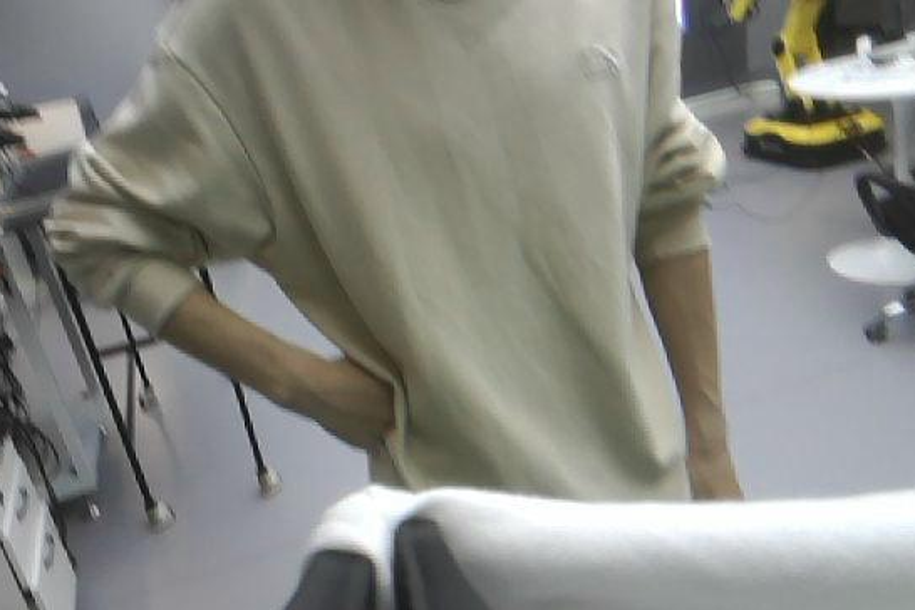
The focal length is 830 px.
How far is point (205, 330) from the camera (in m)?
0.737
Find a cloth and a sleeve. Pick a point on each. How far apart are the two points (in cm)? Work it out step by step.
Cloth: pixel (451, 176), depth ≈ 69.0 cm
Sleeve: pixel (165, 196), depth ≈ 69.9 cm
Difference in the image plane ≈ 24.1 cm
Depth difference = 69.9 - 69.0 = 0.9 cm
Straight-line distance = √(difference in the image plane² + depth difference²) = √(24.1² + 0.9²) = 24.1 cm
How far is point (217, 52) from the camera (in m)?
0.653
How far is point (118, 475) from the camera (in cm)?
320.0
